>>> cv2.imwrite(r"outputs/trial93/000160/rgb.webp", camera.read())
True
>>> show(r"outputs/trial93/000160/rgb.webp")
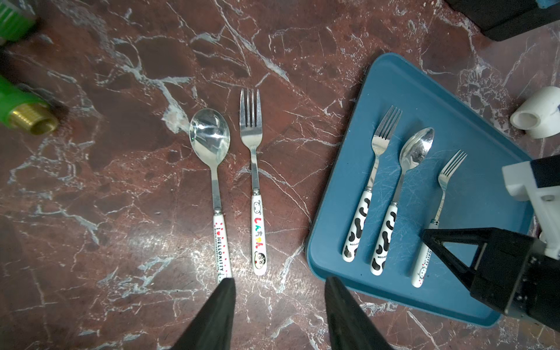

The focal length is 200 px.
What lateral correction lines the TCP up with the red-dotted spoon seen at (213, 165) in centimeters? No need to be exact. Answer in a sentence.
I'd say 7 cm left.
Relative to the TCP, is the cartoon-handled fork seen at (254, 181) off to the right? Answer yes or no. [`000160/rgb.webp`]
No
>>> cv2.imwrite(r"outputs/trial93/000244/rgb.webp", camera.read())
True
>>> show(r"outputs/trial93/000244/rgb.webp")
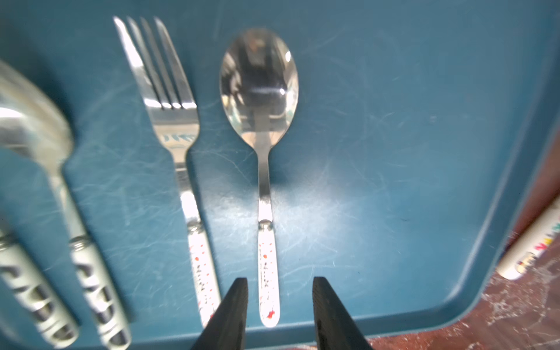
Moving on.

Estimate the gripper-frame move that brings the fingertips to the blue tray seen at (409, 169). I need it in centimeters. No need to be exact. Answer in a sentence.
8 cm right, 3 cm up and 5 cm forward to get there.
